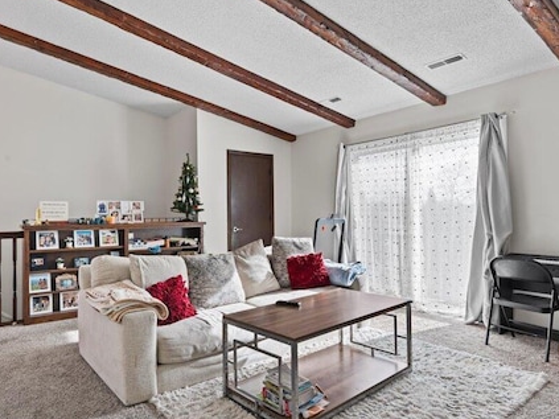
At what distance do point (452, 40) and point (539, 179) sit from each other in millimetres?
1553

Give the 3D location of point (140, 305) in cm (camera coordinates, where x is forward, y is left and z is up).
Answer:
(228, 83, -57)

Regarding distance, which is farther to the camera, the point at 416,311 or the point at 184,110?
the point at 184,110

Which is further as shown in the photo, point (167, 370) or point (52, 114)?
point (52, 114)

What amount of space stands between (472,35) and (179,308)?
3.13 metres

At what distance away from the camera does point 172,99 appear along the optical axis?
531cm

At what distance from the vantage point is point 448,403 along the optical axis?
7.71 feet

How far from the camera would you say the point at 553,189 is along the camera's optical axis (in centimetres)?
379

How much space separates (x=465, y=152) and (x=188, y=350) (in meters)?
3.47

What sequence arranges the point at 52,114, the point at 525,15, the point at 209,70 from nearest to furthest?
the point at 525,15, the point at 209,70, the point at 52,114

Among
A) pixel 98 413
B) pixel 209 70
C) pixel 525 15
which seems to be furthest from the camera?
pixel 209 70

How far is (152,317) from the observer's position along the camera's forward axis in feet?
7.37

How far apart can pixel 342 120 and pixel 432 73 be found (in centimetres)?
150

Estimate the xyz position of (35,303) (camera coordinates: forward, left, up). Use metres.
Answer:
(3.91, 2.55, -0.98)

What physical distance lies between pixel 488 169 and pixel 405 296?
1.73 meters

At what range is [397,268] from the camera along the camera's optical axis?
4.93 m

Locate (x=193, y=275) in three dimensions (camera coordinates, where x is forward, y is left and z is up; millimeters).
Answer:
(3122, 696, -528)

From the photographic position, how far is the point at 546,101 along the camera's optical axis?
3816 millimetres

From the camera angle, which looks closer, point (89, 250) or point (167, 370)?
point (167, 370)

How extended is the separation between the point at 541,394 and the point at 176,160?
16.0 ft

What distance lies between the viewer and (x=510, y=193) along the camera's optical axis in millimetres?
4026

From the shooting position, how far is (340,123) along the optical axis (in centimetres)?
534

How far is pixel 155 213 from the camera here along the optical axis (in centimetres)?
604
